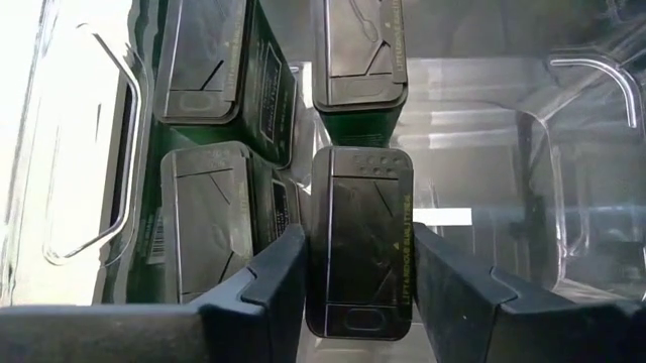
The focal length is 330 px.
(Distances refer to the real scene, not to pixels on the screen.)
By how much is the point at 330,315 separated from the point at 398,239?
0.094 ft

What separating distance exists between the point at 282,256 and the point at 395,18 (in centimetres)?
8.1

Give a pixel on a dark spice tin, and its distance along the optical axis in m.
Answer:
(360, 247), 0.093 m

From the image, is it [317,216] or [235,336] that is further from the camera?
[317,216]

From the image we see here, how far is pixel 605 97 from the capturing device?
17.7cm

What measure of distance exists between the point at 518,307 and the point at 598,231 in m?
0.155

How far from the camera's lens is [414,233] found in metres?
0.096

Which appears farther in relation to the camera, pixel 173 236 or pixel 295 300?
pixel 173 236

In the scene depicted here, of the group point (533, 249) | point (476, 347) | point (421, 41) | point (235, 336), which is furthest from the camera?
point (421, 41)

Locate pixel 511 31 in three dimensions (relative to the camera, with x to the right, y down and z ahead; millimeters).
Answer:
(109, -90, 190)

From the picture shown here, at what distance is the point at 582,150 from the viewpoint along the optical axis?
17.4 centimetres

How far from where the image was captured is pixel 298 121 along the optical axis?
192 mm

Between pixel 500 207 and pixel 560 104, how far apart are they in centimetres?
6.8

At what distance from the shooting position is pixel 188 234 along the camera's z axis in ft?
0.334

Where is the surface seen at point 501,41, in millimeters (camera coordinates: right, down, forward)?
(102, -84, 189)

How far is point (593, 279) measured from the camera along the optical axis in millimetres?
164

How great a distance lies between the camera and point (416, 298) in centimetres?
9.5

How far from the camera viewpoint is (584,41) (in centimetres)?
18.5
